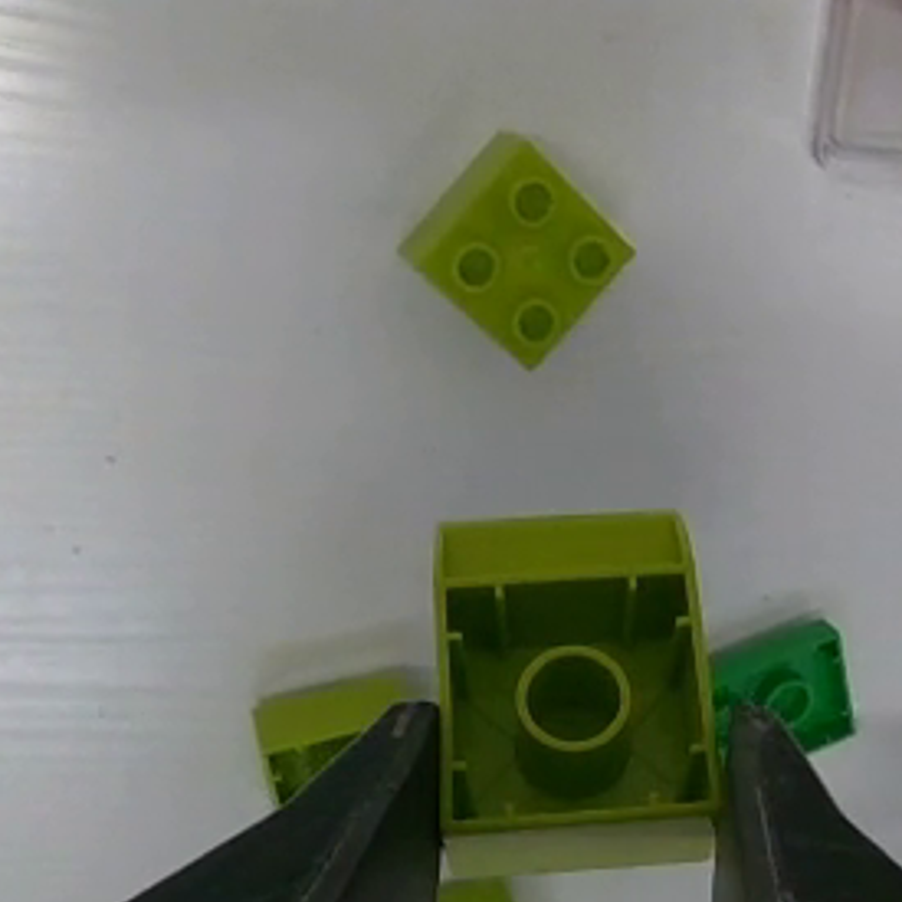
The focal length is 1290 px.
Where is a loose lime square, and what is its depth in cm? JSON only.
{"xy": [523, 247], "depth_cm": 24.3}
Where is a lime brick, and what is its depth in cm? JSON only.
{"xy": [572, 680], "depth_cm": 15.7}
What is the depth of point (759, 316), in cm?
28.6
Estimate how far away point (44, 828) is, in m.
0.28
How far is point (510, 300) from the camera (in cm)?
24.6
